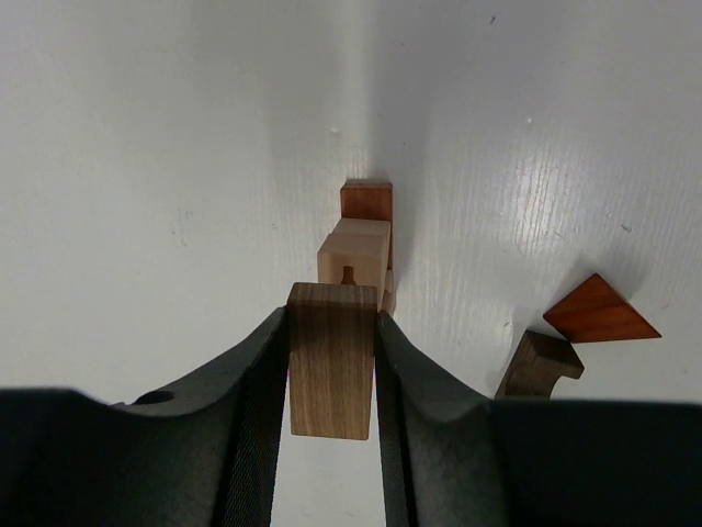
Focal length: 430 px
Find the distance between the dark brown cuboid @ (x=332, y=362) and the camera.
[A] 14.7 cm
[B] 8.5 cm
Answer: [A] 14.7 cm
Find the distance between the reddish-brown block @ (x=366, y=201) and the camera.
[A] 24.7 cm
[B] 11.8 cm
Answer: [A] 24.7 cm
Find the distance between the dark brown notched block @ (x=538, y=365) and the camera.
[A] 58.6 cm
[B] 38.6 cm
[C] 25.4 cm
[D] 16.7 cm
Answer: [C] 25.4 cm
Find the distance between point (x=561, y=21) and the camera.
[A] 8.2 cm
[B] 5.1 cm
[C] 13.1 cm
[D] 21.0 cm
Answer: [D] 21.0 cm
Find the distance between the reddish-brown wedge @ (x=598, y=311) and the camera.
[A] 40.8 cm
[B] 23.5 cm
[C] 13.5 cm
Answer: [B] 23.5 cm
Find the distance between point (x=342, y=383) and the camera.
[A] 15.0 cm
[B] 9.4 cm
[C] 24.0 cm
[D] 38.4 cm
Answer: [A] 15.0 cm
